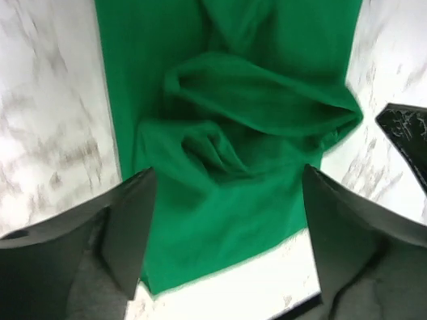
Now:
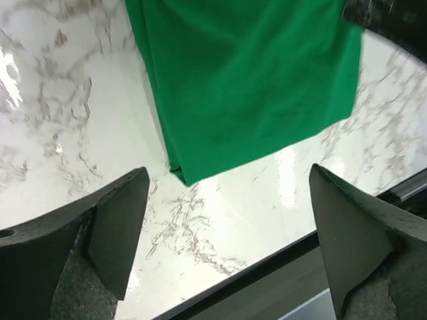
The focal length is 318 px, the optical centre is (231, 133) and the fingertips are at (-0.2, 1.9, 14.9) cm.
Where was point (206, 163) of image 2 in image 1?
[173, 277]
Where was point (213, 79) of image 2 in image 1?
[186, 216]
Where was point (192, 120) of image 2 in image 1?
[164, 246]
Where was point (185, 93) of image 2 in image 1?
[161, 229]
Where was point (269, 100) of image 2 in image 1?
[234, 227]
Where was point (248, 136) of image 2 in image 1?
[212, 256]
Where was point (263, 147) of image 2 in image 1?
[226, 262]
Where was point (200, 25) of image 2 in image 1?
[180, 175]
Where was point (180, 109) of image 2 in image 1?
[155, 239]
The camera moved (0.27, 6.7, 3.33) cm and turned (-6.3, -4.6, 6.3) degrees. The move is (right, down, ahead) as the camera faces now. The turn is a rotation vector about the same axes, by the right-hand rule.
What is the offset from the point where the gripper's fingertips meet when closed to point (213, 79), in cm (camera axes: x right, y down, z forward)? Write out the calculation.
Match in image 1: (186, 216)
Lens distortion: small
Without the rotation = (186, 216) rotated by (6.3, 4.6, -6.3) degrees = (220, 182)
Shift in y = 182 − 79 = 103 px
Pixels from centre = 182 − 133 = 49 px
Depth = (focal length × move down − pixels from centre × move ahead) ÷ shift = (318 × 6.7 − 49 × 3.33) ÷ 103 = (2130.6 − 163.17) ÷ 103 = 1967.43 ÷ 103 = 19.1 cm
Right of the camera = (x − centre x) × depth ÷ focal length = (213 − 231) × 19.1 ÷ 318 = -1.1 cm
Down from the camera = (y − centre y) × depth ÷ focal length = (79 − 133) × 19.1 ÷ 318 = -3.2 cm
Offset = (right, down, depth) − fingertips = (-1.1, -3.2, 19.1) − (-0.2, 1.9, 14.9) = (-0.9, -5.1, 4.2) cm
Between the fingers? no
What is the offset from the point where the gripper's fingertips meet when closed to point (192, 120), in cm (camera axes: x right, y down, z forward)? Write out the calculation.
Match in image 1: (164, 246)
Lens distortion: small
Without the rotation = (164, 246) rotated by (6.3, 4.6, -6.3) degrees = (202, 212)
Shift in y = 212 − 120 = 92 px
Pixels from centre = 212 − 133 = 79 px
Depth = (focal length × move down − pixels from centre × move ahead) ÷ shift = (318 × 6.7 − 79 × 3.33) ÷ 92 = (2130.6 − 263.07) ÷ 92 = 1867.53 ÷ 92 = 20.3 cm
Right of the camera = (x − centre x) × depth ÷ focal length = (192 − 231) × 20.3 ÷ 318 = -2.5 cm
Down from the camera = (y − centre y) × depth ÷ focal length = (120 − 133) × 20.3 ÷ 318 = -0.8 cm
Offset = (right, down, depth) − fingertips = (-2.5, -0.8, 20.3) − (-0.2, 1.9, 14.9) = (-2.3, -2.7, 5.4) cm
Between the fingers? no
